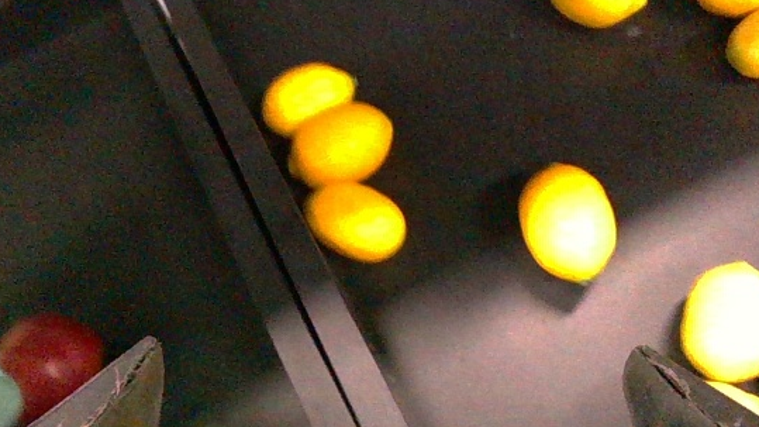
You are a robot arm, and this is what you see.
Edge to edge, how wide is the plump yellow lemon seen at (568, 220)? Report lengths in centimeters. 6.6 cm
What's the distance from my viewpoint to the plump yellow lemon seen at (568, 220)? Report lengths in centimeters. 38.8 cm
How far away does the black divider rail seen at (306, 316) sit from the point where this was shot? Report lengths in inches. 15.5 in
